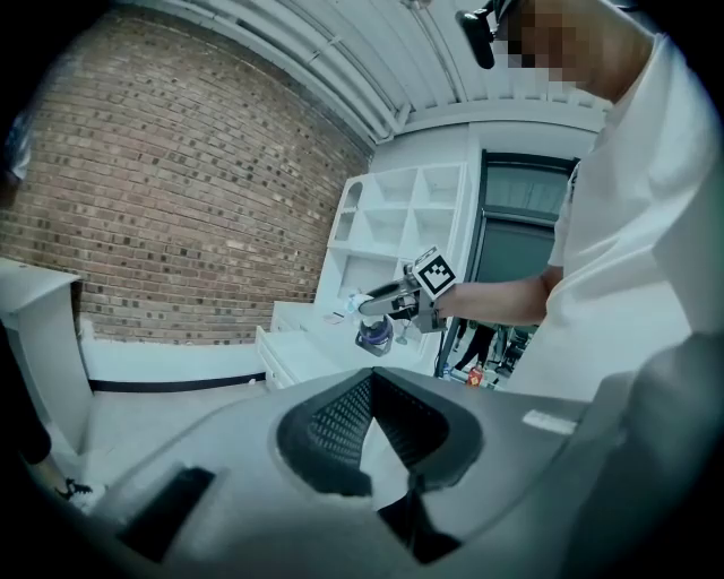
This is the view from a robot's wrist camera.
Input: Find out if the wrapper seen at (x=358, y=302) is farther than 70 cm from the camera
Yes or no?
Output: No.
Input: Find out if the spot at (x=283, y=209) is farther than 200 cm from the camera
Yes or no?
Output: No.
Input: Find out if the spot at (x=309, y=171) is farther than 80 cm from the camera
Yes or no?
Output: Yes.
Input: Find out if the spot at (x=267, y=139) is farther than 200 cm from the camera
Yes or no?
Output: No.
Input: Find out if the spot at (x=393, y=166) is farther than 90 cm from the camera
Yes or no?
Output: Yes.
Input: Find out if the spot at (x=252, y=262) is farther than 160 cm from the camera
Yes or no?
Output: No.
